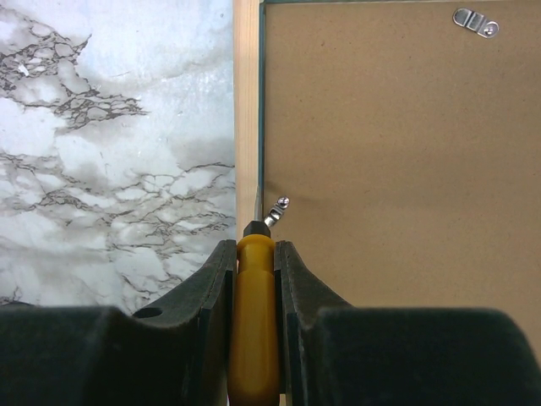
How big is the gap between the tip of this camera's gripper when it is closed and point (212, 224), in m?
0.098

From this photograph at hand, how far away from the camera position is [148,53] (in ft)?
0.685

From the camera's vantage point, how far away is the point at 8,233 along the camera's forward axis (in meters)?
0.272

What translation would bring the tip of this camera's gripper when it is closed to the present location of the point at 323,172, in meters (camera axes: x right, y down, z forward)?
(0.038, -0.041, 0.064)

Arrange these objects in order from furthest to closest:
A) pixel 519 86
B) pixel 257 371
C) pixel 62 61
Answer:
pixel 62 61
pixel 519 86
pixel 257 371

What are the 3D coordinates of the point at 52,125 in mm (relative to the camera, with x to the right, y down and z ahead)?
(-158, -57, 235)

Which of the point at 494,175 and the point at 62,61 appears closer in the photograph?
the point at 494,175

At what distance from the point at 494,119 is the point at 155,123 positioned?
0.206 m

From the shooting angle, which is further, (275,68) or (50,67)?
(50,67)

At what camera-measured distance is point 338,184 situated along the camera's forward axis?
21.4 centimetres

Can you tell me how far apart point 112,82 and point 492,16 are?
0.227m

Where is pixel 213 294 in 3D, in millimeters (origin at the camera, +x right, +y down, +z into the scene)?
(-15, 23, 85)

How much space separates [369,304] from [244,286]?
161 mm

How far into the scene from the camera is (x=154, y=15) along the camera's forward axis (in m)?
0.201

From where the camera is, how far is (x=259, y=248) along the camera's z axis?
5.01 inches

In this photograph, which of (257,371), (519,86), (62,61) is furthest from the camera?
(62,61)

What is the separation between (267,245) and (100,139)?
170 millimetres

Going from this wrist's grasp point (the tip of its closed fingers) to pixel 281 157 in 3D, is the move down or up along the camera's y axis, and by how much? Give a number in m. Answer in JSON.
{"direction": "up", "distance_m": 0.050}

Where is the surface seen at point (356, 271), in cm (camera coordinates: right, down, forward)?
(5.6, 4.5, 22.4)

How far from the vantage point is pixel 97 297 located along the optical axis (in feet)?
0.914

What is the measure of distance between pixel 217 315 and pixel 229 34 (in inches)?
7.10

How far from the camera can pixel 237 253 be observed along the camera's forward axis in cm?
12.3

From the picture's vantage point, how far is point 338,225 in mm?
219

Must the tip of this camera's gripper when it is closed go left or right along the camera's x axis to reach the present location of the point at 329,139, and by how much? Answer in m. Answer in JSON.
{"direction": "right", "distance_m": 0.041}

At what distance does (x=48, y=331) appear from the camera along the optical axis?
0.107ft

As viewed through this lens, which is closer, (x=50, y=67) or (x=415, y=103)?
(x=415, y=103)

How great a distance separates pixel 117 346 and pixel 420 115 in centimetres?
20.1
